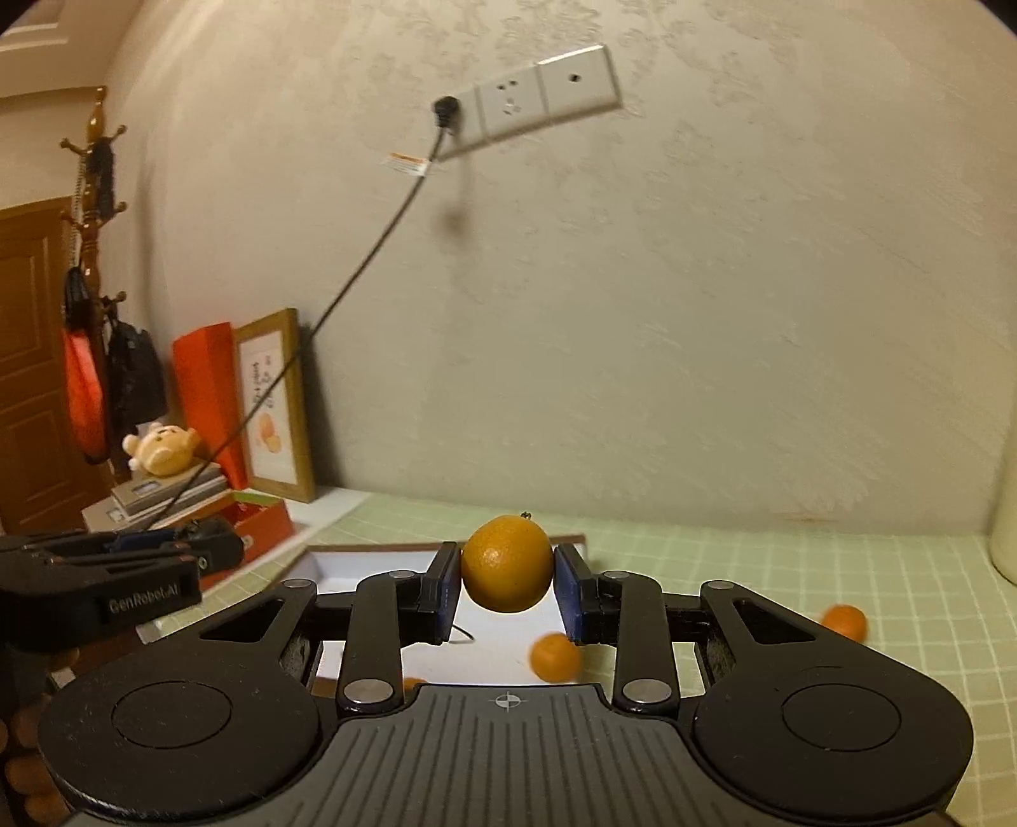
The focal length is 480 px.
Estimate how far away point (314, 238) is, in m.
0.716
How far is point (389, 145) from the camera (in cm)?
58.5
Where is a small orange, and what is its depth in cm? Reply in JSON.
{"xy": [556, 661], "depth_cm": 31.9}
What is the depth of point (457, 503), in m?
0.689
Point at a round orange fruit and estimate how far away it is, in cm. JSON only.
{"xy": [506, 558], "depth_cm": 13.0}
